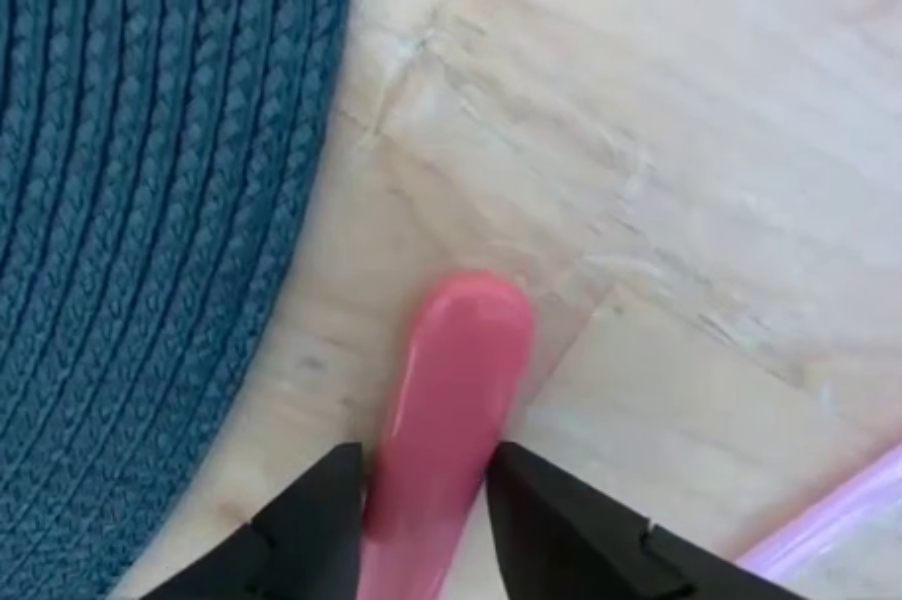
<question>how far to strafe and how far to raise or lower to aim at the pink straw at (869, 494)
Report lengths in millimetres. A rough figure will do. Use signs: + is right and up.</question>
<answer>[+75, -3]</answer>
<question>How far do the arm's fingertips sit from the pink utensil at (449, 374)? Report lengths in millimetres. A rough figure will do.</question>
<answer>21</answer>
